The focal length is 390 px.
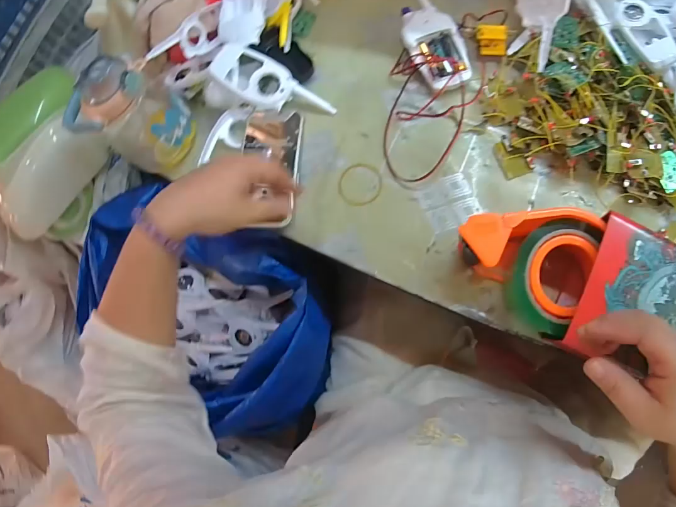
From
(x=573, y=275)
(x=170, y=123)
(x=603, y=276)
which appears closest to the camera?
(x=603, y=276)

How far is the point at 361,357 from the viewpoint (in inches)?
19.93

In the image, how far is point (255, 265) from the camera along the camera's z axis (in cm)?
46.1

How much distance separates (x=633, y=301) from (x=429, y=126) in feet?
0.923

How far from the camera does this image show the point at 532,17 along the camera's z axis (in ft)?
1.123

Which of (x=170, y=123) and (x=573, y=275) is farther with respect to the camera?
(x=170, y=123)

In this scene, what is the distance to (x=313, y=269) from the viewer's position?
0.544m

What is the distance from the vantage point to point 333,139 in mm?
440

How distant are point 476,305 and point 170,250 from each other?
284 millimetres

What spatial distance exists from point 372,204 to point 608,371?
0.288 meters

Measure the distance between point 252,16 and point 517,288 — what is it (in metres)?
0.444

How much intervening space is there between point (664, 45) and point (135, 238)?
22.85 inches

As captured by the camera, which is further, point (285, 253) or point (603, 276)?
point (285, 253)

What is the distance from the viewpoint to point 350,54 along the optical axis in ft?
1.503

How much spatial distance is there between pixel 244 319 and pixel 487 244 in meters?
0.357

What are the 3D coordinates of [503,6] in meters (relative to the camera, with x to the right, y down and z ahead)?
(0.216, -0.329, 0.406)

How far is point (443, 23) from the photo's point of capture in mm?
379

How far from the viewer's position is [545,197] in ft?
1.181

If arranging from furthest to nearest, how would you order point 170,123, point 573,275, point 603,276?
1. point 170,123
2. point 573,275
3. point 603,276

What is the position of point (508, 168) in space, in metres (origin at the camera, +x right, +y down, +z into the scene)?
(0.178, -0.087, 0.371)

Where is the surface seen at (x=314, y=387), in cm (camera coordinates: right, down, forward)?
(-3.5, 18.6, 51.8)

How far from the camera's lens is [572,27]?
350mm
